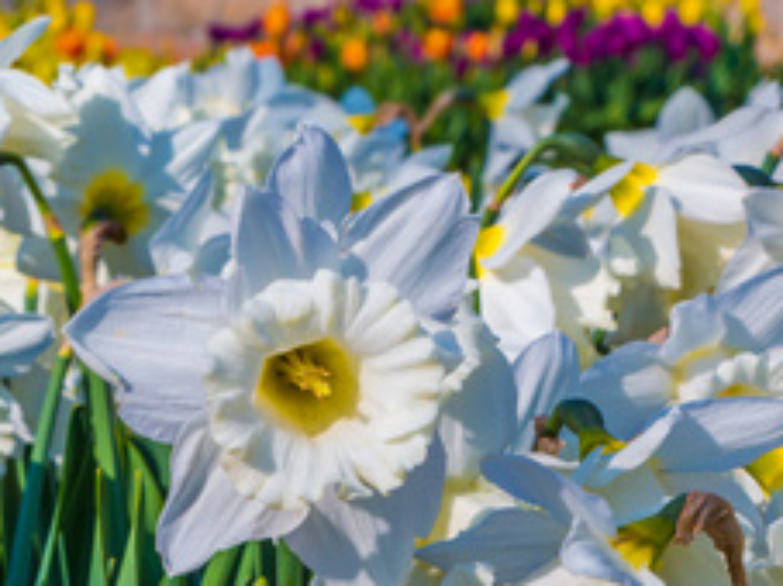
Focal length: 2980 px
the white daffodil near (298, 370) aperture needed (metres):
0.094
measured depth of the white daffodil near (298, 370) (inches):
25.7
